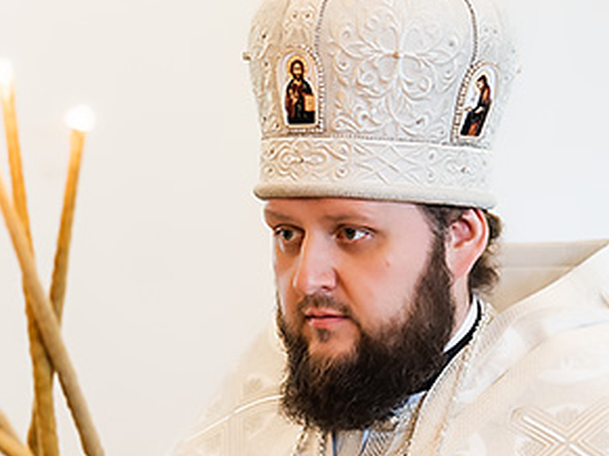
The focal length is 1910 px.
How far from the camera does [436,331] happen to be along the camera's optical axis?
2.97m

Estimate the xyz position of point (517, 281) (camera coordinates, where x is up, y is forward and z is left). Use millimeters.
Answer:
(-93, 3331, -373)

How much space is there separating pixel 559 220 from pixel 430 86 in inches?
78.1

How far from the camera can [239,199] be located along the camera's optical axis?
509 cm

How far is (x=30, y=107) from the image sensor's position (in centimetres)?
527

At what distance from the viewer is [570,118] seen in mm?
4996

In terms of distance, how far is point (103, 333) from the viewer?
17.1 ft

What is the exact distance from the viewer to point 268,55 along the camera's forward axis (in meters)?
3.09

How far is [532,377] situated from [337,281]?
386 millimetres

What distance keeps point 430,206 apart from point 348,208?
0.50ft

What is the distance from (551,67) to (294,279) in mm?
2262

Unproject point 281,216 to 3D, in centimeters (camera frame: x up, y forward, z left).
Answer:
(2, 294, 4)

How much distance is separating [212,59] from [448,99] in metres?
2.19

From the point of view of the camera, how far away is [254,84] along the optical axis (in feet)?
10.5

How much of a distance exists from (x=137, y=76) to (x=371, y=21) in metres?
2.29

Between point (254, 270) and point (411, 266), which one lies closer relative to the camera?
point (411, 266)

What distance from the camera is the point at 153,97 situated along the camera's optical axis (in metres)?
5.19

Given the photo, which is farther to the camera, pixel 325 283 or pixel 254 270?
pixel 254 270

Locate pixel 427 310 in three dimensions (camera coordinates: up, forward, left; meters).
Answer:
(-0.13, 2.93, -0.19)

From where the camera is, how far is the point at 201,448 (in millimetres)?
3235

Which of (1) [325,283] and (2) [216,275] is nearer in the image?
(1) [325,283]
